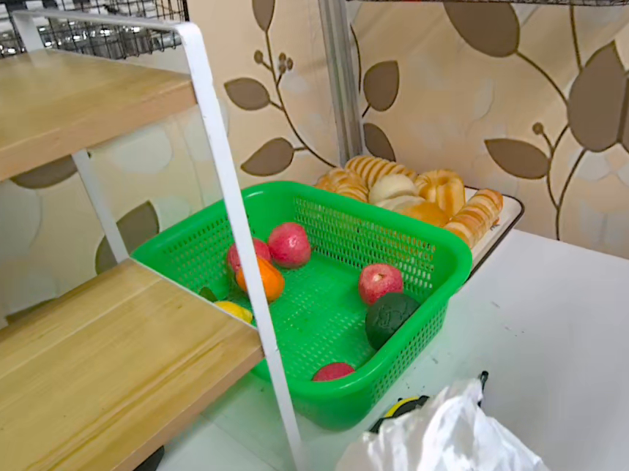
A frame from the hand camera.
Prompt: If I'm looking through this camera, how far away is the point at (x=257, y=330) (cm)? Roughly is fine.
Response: 35 centimeters.

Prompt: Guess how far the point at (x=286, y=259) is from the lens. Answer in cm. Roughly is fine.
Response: The point at (x=286, y=259) sits about 69 centimeters away.

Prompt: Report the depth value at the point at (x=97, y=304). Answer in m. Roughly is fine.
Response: Maybe 0.44 meters.

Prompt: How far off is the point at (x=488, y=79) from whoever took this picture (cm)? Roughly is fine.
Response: The camera is 72 centimeters from the point at (x=488, y=79).

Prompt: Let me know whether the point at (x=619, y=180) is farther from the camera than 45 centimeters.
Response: yep

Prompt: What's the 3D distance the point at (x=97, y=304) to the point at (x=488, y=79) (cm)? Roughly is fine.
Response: It's about 59 centimeters.

